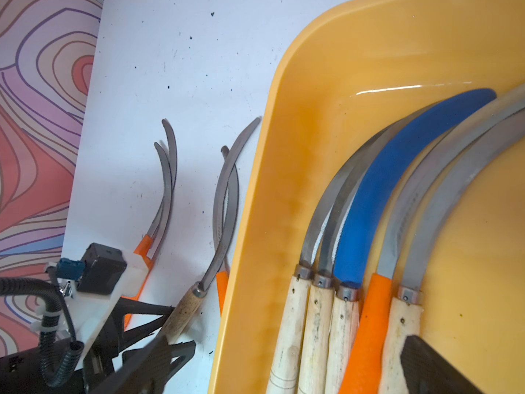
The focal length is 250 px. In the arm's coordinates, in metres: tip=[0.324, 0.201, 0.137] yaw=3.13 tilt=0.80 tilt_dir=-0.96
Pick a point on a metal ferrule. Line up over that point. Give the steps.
Metal ferrule: at (347, 294)
Spot straight below the gripper: (362, 305)
Error right in the image: about -0.011 m
Error up in the image: about 0.007 m
Image right, in the arm's axes = (cos(yaw), sin(yaw)) = (cos(3.13), sin(3.13)) = (-1.000, 0.012)
Image up, in the arm's axes = (-sin(yaw), cos(yaw)) = (-0.012, -1.000)
Move = error right * image right + error up * image up = -0.011 * (-1.000, 0.012) + 0.007 * (-0.012, -1.000) = (0.011, -0.007) m
Goal = tip + move = (0.324, 0.201) + (0.011, -0.007) = (0.335, 0.194) m
Distance to move = sqrt(0.011^2 + (-0.007)^2) = 0.013 m
Lined up before the move (within 0.02 m)? 0.013 < 0.02, so yes
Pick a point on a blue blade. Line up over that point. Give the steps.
Blue blade: at (454, 109)
Spot straight below the gripper: (362, 305)
Error right in the image: about 0.068 m
Error up in the image: about 0.131 m
Image right, in the arm's axes = (cos(yaw), sin(yaw)) = (cos(3.13), sin(3.13)) = (-1.000, 0.012)
Image up, in the arm's axes = (-sin(yaw), cos(yaw)) = (-0.012, -1.000)
Move = error right * image right + error up * image up = 0.068 * (-1.000, 0.012) + 0.131 * (-0.012, -1.000) = (-0.070, -0.130) m
Goal = tip + move = (0.324, 0.201) + (-0.070, -0.130) = (0.254, 0.071) m
Distance to move = sqrt((-0.070)^2 + (-0.130)^2) = 0.148 m
Lined up before the move (within 0.02 m)? 0.148 >= 0.02, so no
